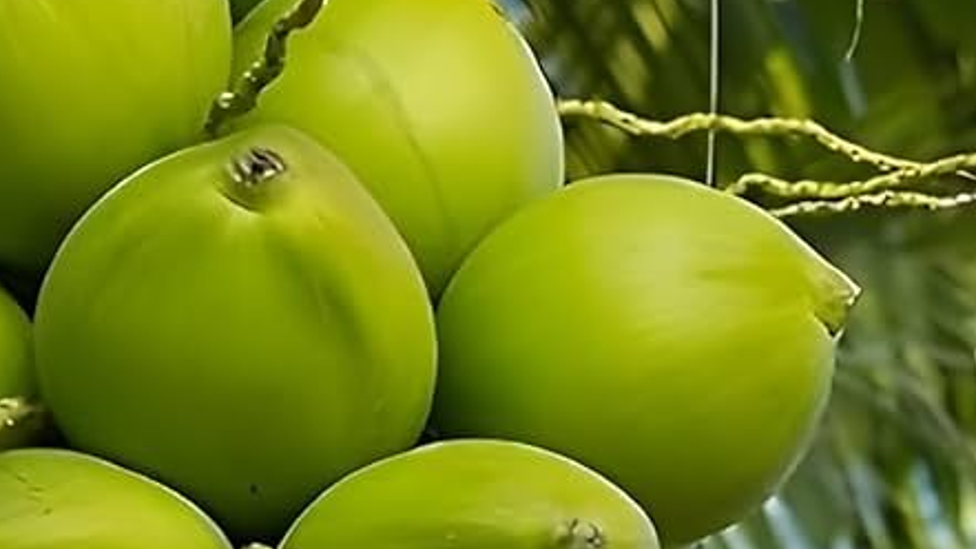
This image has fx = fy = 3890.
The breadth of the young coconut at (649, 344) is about 0.19 m.
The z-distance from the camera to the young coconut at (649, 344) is 1.83 m.
